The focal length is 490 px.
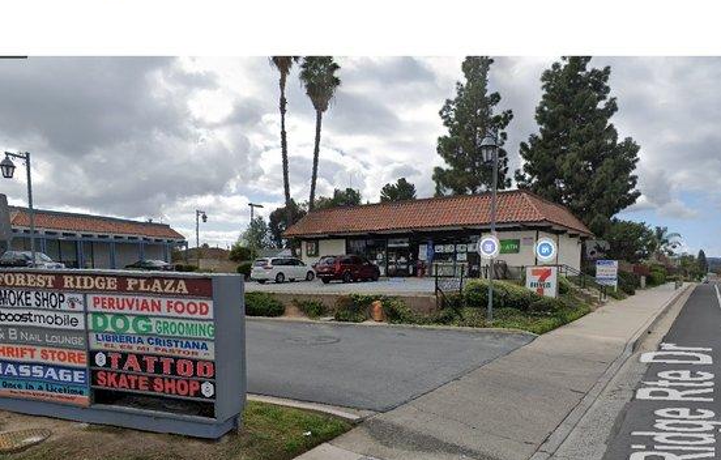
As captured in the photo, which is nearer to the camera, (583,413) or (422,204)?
(583,413)

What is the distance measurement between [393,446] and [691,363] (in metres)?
7.74

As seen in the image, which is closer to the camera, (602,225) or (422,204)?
(422,204)

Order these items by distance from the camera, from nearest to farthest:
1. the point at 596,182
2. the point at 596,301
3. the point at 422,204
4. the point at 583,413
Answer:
the point at 583,413
the point at 596,301
the point at 422,204
the point at 596,182

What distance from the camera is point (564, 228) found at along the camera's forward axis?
81.5 feet

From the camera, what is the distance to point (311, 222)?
3146 centimetres

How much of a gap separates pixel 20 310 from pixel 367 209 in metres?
24.5

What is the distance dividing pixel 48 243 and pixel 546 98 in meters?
41.6

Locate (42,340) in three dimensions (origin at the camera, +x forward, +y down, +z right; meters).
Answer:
(5.66, 1.26, -3.63)

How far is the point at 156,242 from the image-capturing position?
47.8 meters

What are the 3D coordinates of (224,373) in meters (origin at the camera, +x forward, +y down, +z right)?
(5.04, 1.47, -1.40)

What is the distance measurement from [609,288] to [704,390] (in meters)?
19.6

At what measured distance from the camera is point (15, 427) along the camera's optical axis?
211 inches

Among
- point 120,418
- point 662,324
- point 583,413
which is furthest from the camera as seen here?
point 662,324

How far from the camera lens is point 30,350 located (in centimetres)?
574

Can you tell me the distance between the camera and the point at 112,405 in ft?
17.7

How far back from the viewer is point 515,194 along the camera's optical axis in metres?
24.3

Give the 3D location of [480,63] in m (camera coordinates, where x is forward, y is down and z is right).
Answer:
(43.28, -14.74, 10.60)

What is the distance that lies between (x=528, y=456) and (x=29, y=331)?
19.1 ft

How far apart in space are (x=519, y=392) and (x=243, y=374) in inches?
174

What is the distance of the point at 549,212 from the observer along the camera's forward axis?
2435cm

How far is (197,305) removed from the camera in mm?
5020

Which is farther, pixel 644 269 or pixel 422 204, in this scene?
pixel 644 269
